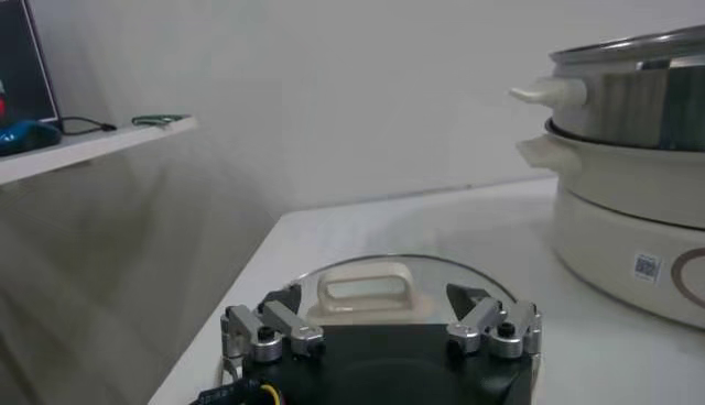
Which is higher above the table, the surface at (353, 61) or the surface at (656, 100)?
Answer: The surface at (353, 61)
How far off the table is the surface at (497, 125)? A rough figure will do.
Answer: About 4 inches
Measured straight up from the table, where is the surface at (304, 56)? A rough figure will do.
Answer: About 11 inches
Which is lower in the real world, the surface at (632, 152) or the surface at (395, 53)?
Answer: The surface at (632, 152)
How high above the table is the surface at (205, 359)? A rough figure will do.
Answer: About 0 inches
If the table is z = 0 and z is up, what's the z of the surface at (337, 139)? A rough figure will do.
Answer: About 5 inches
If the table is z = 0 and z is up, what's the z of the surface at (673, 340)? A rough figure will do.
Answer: About 0 inches
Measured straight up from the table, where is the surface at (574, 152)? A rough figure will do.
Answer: About 5 inches
